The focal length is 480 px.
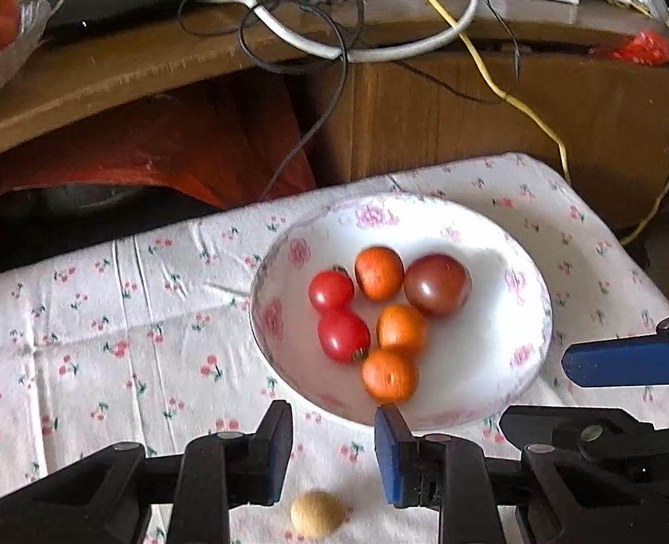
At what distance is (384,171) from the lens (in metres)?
0.405

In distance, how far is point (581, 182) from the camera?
0.471 meters

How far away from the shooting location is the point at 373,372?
0.813ft

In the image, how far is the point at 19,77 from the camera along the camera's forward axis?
283 mm

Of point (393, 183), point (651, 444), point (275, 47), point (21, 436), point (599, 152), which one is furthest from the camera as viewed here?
point (599, 152)

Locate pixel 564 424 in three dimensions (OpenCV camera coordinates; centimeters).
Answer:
(7.1, 4.6, 12.9)

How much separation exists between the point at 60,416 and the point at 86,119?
265mm

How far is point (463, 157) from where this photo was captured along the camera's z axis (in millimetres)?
414

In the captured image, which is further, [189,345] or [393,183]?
[393,183]

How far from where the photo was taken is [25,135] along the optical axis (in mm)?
248

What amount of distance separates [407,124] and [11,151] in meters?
0.353

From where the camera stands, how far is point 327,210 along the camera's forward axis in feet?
1.094

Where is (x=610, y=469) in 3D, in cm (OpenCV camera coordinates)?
(7.1, 4.9, 9.9)

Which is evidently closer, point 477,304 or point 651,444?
point 651,444

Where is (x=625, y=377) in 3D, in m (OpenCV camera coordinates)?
(0.105, 0.037, 0.146)

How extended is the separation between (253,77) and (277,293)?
31.8cm

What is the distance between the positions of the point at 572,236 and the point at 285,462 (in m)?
0.324

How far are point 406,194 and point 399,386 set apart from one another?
0.499 ft

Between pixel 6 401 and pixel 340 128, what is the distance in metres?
0.355

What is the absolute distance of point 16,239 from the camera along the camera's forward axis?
369mm

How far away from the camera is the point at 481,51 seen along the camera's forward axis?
35.2 centimetres

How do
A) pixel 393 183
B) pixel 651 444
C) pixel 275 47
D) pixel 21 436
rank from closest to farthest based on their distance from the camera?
1. pixel 651 444
2. pixel 21 436
3. pixel 275 47
4. pixel 393 183

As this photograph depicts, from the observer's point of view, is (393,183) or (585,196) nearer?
(393,183)
